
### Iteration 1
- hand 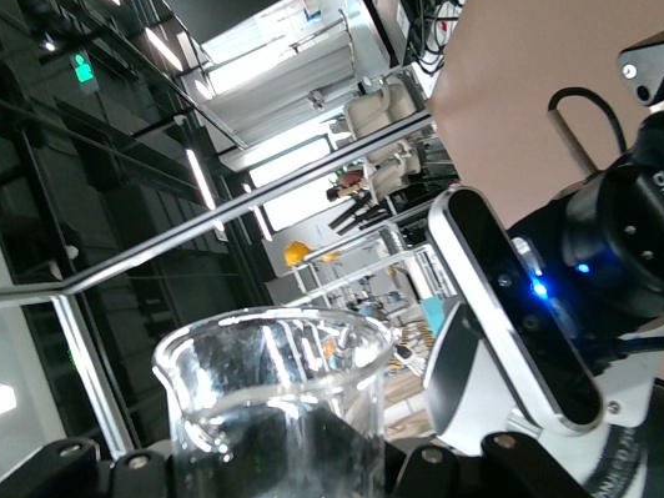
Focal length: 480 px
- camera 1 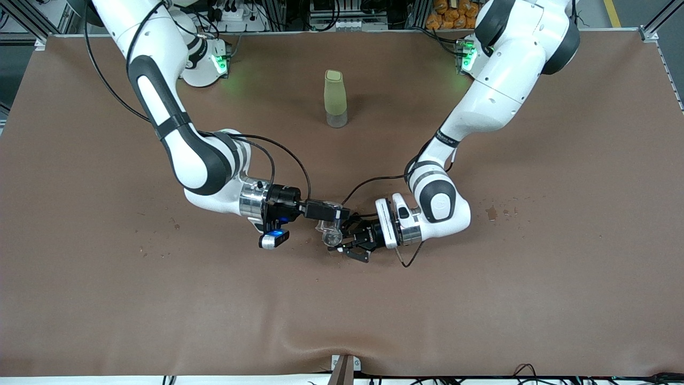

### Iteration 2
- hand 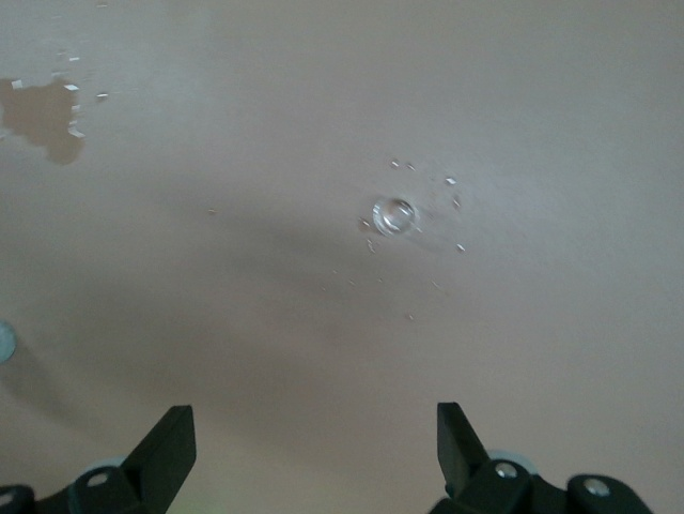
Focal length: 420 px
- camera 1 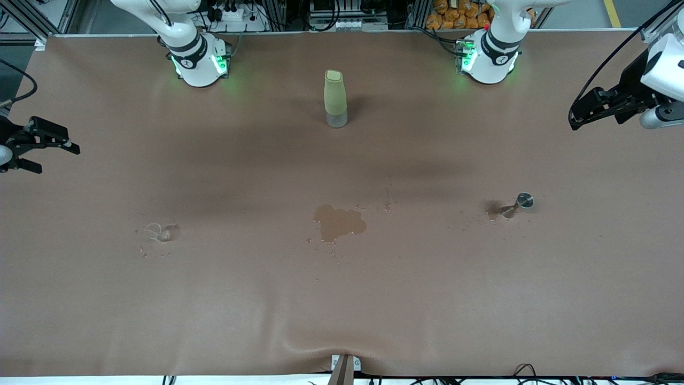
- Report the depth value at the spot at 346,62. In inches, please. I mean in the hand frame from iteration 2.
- 20.8 inches
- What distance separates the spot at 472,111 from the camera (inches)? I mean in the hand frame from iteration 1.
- 37.9 inches
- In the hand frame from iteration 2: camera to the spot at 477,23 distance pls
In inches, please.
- 19.4 inches
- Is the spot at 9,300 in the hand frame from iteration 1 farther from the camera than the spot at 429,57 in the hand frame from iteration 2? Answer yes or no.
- yes
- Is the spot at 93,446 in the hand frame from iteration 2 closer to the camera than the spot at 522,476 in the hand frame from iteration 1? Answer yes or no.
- no
